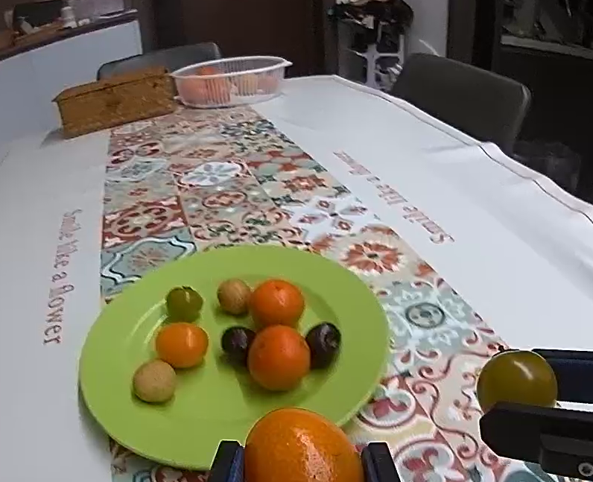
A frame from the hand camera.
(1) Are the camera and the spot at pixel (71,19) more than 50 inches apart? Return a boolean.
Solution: True
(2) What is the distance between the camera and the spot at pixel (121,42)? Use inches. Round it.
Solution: 66 inches.
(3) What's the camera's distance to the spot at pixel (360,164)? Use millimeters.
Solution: 621 millimeters.
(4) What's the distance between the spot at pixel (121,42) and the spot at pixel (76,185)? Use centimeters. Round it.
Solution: 132 centimeters.
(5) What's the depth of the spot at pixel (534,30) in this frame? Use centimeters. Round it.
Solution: 243 centimeters.
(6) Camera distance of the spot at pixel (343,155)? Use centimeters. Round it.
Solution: 65 centimeters.
